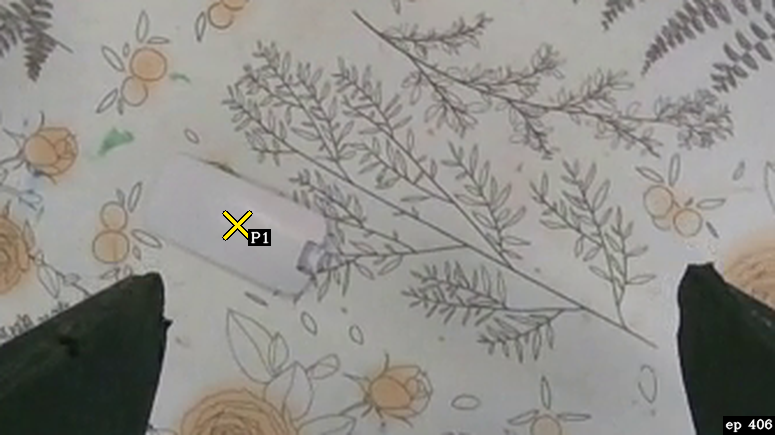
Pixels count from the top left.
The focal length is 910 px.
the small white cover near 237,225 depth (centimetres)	28.5
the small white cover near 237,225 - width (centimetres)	2.9
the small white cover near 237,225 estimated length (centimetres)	6.4
